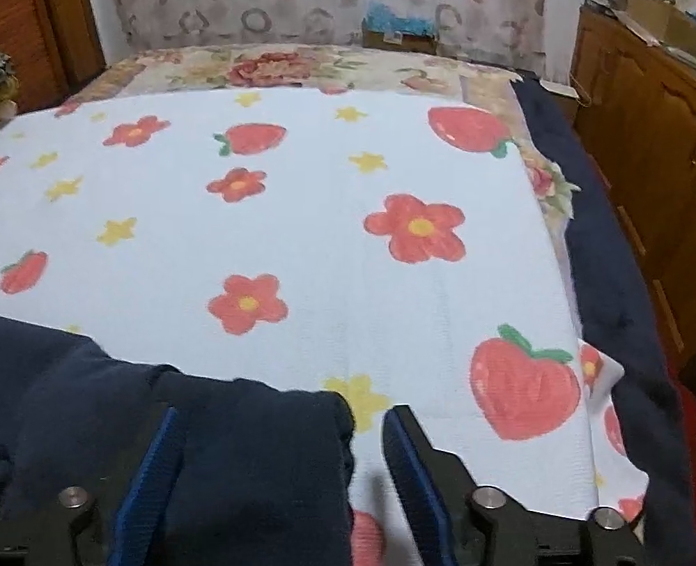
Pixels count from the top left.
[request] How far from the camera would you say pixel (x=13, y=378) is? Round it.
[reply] 0.14 m
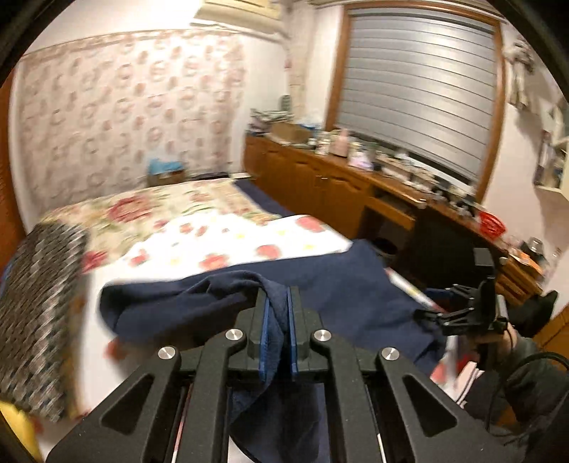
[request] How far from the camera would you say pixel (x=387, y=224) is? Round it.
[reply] 1.56 m
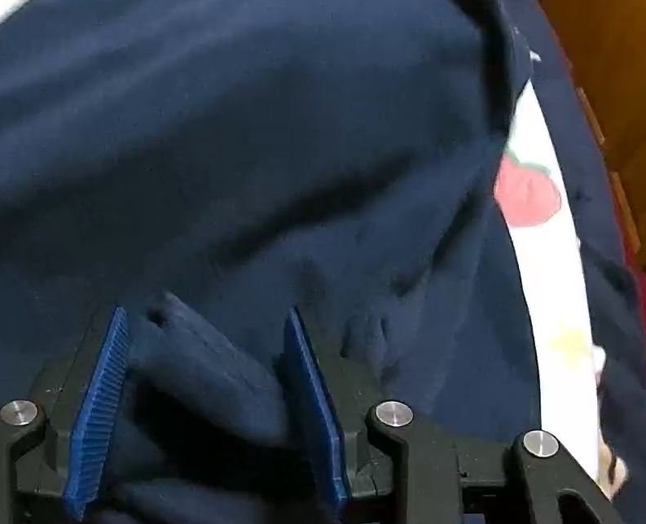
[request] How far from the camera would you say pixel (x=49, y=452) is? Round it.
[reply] 0.07 m
